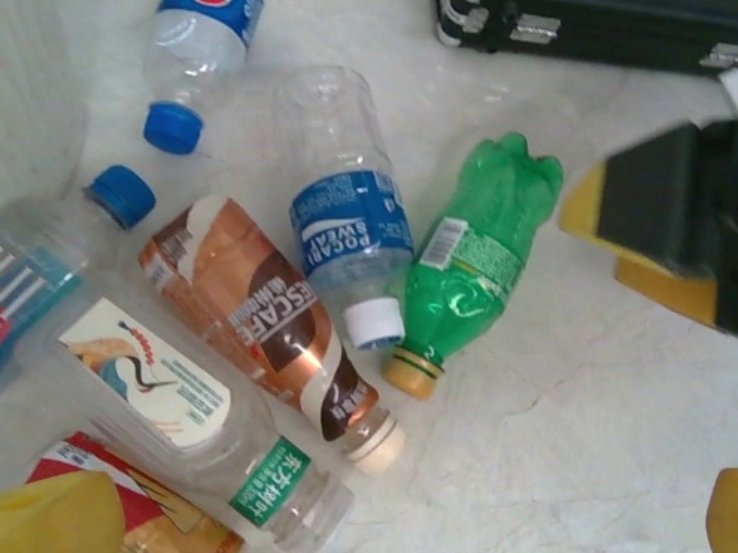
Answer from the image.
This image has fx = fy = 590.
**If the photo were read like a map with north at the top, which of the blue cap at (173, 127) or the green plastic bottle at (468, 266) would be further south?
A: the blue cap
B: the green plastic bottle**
B

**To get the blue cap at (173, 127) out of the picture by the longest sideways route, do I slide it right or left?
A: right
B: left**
A

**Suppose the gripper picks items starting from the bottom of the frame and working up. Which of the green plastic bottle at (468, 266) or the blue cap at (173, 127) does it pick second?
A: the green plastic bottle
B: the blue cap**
B

